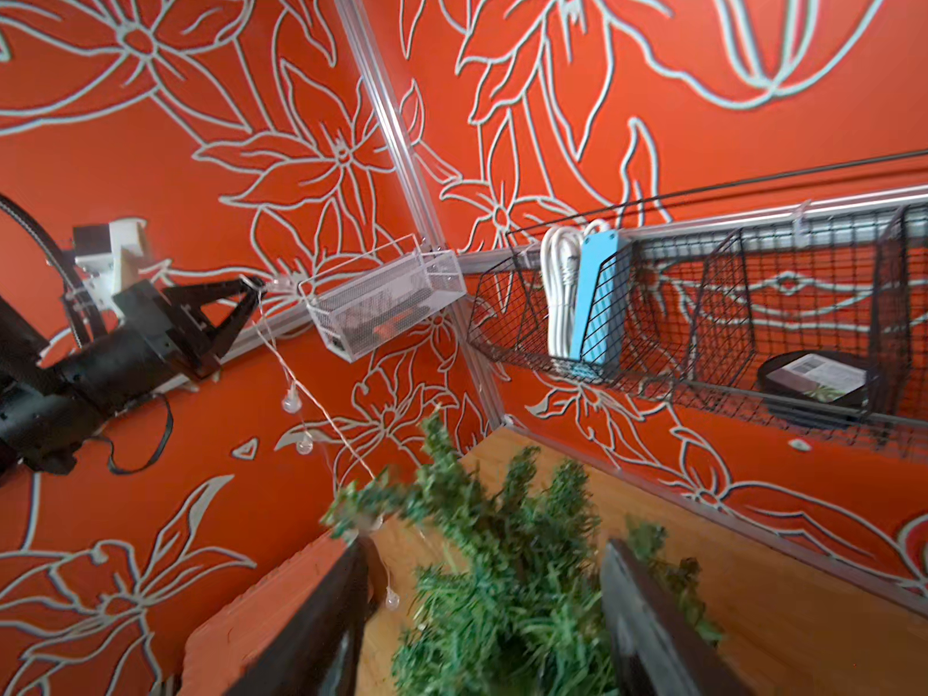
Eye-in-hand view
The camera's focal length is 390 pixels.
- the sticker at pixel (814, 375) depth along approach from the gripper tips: 8 inches
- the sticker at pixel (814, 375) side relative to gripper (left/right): right
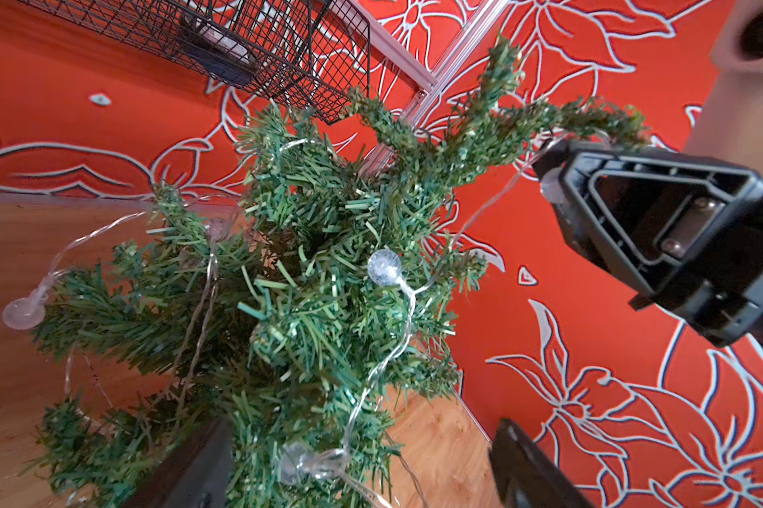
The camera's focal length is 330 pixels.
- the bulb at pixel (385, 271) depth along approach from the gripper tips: 3 inches
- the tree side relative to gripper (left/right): left
